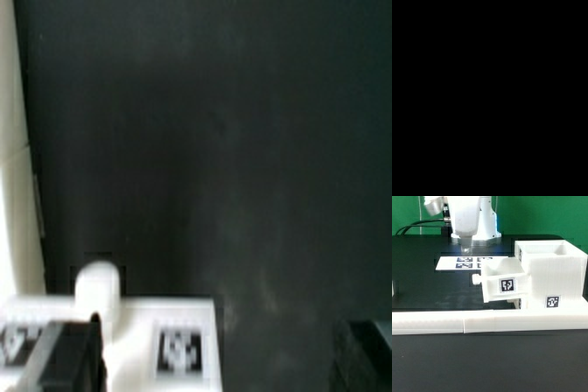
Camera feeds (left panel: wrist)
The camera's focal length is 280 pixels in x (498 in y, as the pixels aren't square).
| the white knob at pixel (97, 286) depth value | 12.5 cm. |
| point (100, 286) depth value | 12.5 cm. |
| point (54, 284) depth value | 19.5 cm. |
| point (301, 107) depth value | 17.9 cm. |
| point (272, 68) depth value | 17.4 cm. |
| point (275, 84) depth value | 17.6 cm. |
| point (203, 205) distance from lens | 18.9 cm. |
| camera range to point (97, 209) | 18.6 cm. |
